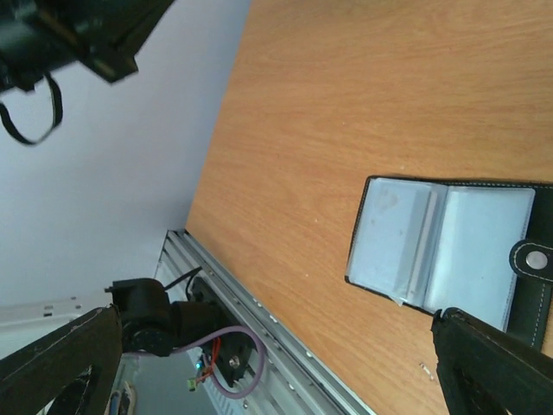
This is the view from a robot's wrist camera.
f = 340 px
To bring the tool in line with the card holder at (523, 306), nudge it right.
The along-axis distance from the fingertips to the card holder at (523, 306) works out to 3.3 inches.
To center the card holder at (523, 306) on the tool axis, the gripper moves 5.8 inches to the right and 2.7 inches down.
